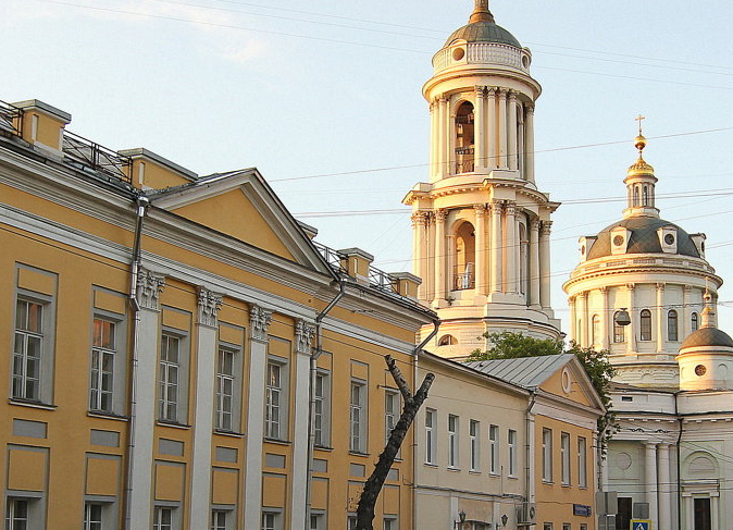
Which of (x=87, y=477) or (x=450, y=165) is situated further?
(x=450, y=165)

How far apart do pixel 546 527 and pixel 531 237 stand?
3256 cm

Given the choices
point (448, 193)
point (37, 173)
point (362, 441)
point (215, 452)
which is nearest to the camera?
point (37, 173)

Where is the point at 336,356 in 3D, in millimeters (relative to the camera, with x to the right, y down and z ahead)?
(-783, 2394, 34196)

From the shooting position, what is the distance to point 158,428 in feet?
86.7

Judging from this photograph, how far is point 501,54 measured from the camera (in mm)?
78016

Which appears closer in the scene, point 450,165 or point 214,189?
point 214,189

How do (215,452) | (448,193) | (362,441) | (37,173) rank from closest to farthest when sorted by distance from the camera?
(37,173) < (215,452) < (362,441) < (448,193)

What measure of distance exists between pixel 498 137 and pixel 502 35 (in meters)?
7.18

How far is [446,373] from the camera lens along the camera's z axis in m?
40.3

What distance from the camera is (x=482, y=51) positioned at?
3059 inches

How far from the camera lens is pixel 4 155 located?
73.1 feet

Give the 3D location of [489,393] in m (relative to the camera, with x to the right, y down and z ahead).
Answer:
(4.06, 4.23, 43.20)

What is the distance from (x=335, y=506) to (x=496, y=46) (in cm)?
4901

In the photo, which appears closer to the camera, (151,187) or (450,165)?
(151,187)

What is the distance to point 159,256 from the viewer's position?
88.0 ft

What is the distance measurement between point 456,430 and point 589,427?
13.0 m

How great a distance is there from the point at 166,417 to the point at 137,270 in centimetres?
325

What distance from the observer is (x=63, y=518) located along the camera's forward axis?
2360 centimetres

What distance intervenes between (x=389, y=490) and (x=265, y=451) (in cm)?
665

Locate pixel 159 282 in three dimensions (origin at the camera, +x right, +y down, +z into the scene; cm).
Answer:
(-425, 35, 2662)

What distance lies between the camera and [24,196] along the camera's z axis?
23.2 m

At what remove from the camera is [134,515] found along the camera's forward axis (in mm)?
25278
